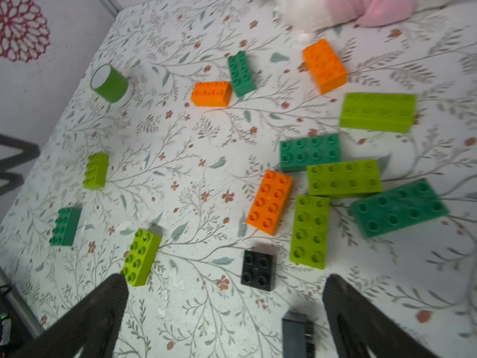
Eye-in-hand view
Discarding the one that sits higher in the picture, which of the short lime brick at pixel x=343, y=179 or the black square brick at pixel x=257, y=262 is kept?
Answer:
the black square brick
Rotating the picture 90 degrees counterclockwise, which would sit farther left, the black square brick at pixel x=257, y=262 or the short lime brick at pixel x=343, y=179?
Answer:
the short lime brick
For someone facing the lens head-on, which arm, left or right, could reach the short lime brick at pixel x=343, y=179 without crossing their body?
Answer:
left
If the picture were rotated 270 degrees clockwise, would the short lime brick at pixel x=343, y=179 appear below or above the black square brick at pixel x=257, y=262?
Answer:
above
